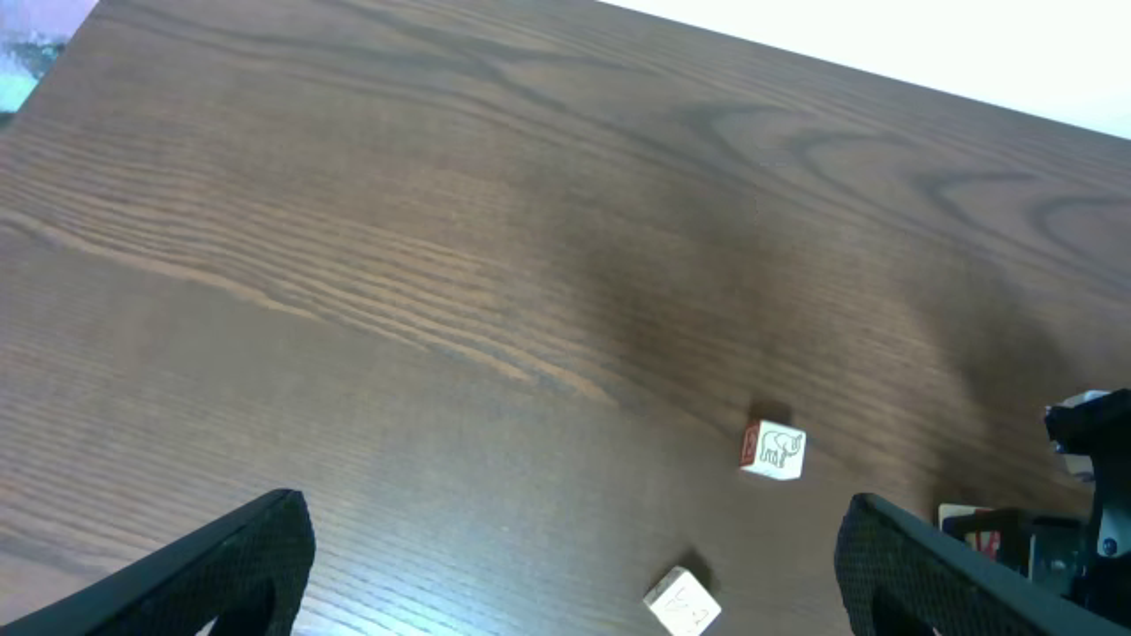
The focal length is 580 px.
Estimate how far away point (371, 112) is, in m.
0.462
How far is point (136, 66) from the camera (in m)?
0.464
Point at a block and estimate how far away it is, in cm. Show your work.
Location: (771, 440)
Edges: (742, 444), (803, 456)
Span in pixels = sqrt((803 - 742)^2 + (456 - 444)^2) = 62 px
Actual span ≈ 3.7 cm
Depth = focal length * actual span / span in pixels = 580 * 3.7 / 62 = 34.6 cm
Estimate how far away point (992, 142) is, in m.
0.487
